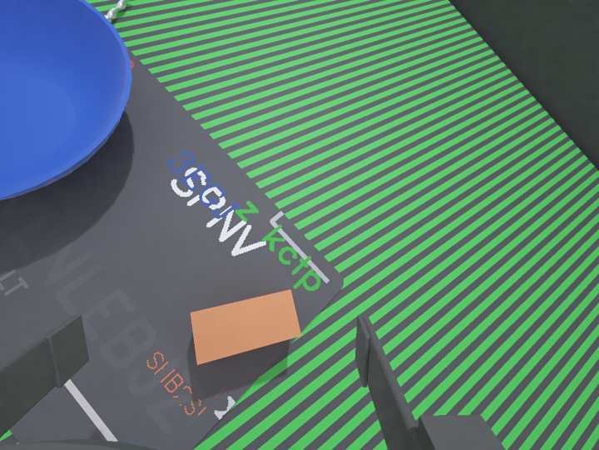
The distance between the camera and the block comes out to 16.8cm.
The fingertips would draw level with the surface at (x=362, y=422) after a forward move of 6.3cm.
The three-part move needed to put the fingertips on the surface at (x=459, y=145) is 20.1cm right, 8.2cm up and 21.6cm forward.
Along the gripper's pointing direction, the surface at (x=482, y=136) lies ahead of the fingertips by 23.0cm.
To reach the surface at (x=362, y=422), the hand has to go right.
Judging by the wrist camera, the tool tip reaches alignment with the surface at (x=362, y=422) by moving down.
